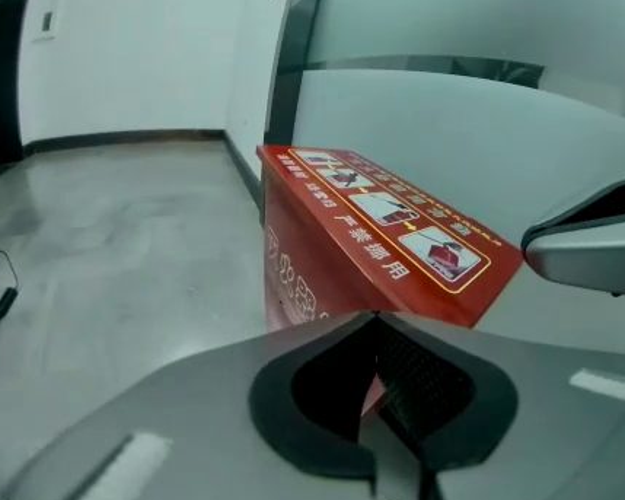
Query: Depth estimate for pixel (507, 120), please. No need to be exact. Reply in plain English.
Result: 21 centimeters, roughly.
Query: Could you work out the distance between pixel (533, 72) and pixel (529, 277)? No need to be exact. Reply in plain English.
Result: My estimate is 33 centimeters.
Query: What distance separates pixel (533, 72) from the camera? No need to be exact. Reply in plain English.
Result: About 15 centimeters from the camera.
